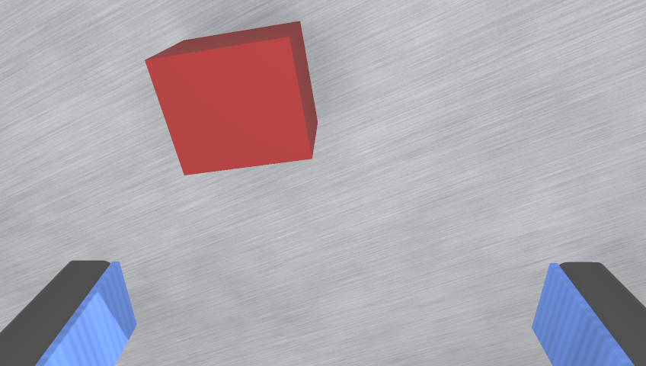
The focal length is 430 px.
Operator: Fingertips: closer than 22 centimetres to the block? Reply YES or NO.
Robot: YES
Operator: need to line the fingers up with point x=645, y=124, which way, left or right? Answer in a sentence.
Robot: To reach point x=645, y=124, the hand has to go right.
Operator: Are my finger tips less than 10 centimetres off from point x=217, y=280? Reply YES or NO.
Robot: NO
Operator: Straight-line distance, gripper fingertips to point x=475, y=216? Answer in a sentence.
Robot: The gap from the gripper tips to point x=475, y=216 is around 15.6 centimetres.
Operator: Guess how far point x=645, y=124 is from the lens. Answer in a sentence.
Robot: The depth at point x=645, y=124 is 19.9 centimetres.
